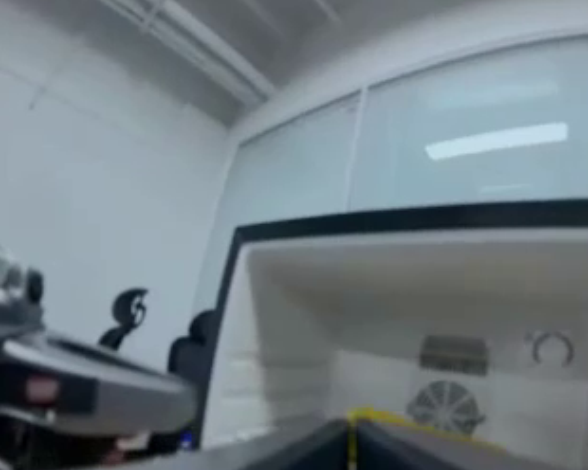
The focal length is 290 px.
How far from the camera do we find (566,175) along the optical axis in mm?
614

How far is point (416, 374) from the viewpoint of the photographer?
0.31 m

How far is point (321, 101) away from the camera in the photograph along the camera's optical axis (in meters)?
1.60

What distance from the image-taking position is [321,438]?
7.8 cm

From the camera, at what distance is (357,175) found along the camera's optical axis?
118.4 centimetres

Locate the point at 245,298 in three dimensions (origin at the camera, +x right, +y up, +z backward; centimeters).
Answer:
(-5.0, -6.4, -28.9)

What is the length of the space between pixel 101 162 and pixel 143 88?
63.7 cm

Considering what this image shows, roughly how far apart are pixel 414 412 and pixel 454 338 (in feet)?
0.36

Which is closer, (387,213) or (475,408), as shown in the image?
(387,213)

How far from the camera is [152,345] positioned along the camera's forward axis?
62.60 inches

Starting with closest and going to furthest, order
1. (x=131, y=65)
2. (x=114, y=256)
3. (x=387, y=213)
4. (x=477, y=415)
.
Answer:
1. (x=387, y=213)
2. (x=477, y=415)
3. (x=114, y=256)
4. (x=131, y=65)

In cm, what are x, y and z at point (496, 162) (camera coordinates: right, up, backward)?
(64.1, 26.2, -78.8)

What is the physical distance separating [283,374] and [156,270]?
5.359ft

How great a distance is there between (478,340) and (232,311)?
0.29 meters

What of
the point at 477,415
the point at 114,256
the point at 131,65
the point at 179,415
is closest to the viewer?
the point at 179,415

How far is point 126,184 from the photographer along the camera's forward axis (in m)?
1.71

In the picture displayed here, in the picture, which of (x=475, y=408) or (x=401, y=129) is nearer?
(x=475, y=408)

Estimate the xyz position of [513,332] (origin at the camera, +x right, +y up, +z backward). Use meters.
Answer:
(0.254, -0.109, -0.259)

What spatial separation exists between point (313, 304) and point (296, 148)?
135.3 cm

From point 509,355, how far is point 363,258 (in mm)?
223

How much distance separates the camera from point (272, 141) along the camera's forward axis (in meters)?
1.82

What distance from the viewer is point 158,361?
62.29 inches

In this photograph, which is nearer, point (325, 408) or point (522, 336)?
point (522, 336)
